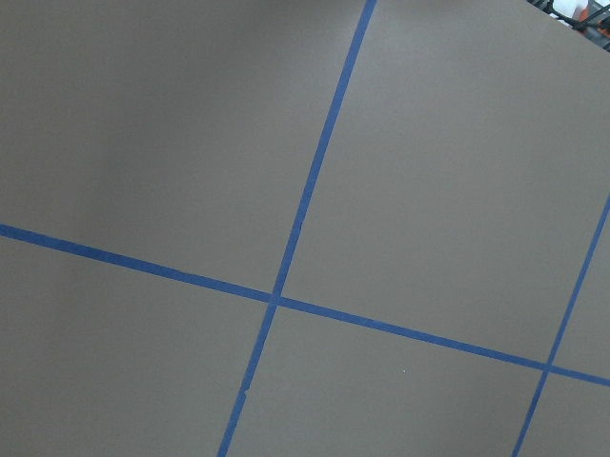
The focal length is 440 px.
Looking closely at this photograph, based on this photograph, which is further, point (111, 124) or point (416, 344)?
point (416, 344)

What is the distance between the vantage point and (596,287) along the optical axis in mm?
592

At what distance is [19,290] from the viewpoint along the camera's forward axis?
387 mm

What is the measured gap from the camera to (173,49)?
396 mm

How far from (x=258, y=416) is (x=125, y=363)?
151mm

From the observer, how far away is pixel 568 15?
0.62m

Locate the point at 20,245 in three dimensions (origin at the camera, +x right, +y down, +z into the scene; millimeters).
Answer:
(-247, 13, 383)

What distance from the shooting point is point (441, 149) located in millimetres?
491

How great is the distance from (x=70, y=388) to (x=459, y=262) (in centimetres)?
43.1

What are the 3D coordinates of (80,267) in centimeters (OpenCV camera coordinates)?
(-20.3, 3.3, 39.9)

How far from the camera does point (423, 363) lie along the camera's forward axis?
20.74 inches

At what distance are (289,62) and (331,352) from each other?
0.31 metres

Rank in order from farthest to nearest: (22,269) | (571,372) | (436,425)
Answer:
(571,372)
(436,425)
(22,269)

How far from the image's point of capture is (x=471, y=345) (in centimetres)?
54.4

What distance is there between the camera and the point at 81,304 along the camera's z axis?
40.4 centimetres

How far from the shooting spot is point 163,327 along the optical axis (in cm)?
42.9

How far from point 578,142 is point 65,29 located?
0.57 m

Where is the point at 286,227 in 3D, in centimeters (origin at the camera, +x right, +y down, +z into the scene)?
(-1.9, -0.3, 45.1)

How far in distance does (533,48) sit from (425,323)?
34.1 centimetres

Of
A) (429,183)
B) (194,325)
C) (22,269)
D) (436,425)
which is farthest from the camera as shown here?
(436,425)

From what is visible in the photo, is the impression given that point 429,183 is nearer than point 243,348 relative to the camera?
No

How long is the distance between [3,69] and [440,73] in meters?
0.41

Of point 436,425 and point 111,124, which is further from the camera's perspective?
point 436,425
